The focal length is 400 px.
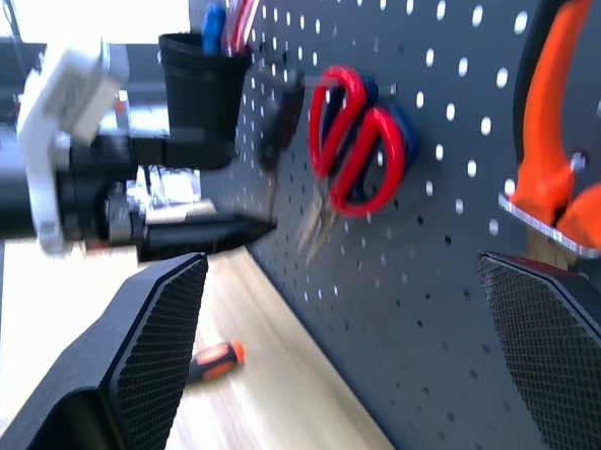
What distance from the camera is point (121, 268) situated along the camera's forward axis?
0.515m

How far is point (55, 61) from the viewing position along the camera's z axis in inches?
6.40

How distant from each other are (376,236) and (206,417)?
221 mm

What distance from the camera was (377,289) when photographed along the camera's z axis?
0.309m

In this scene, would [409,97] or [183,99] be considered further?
[183,99]

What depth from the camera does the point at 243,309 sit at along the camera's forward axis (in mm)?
466

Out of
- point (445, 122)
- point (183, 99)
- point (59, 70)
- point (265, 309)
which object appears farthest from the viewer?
point (265, 309)

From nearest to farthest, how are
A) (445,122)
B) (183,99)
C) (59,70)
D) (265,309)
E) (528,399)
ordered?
(528,399) < (59,70) < (445,122) < (183,99) < (265,309)

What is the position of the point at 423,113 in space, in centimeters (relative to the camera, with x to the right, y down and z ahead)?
(6.9, -6.3, 22.4)

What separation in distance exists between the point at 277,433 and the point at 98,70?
0.308 meters

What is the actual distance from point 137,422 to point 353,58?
10.09 inches

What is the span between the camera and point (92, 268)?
1.678 ft

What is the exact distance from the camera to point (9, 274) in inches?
19.72

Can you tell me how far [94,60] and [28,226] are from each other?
0.099m

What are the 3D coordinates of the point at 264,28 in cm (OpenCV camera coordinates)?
(-3.3, -17.9, 36.4)

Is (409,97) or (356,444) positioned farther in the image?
(356,444)

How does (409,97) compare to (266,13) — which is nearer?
(409,97)

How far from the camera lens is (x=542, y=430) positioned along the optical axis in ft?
0.254

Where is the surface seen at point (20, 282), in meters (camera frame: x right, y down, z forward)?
(-0.344, 0.071, 0.488)

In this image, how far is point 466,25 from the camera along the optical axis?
7.43 inches

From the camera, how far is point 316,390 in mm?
380

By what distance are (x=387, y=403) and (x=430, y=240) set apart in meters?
0.172

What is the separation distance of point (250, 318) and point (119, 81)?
0.327 metres
